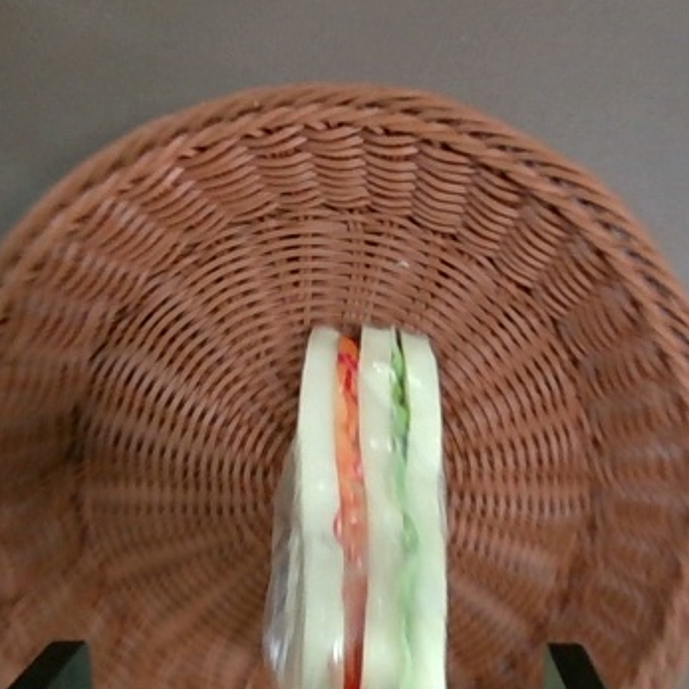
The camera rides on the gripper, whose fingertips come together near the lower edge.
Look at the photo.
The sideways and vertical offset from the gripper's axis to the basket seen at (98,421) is 10.4 cm left and 2.1 cm up.
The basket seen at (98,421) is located 19.2 cm from the end effector's fingertips.
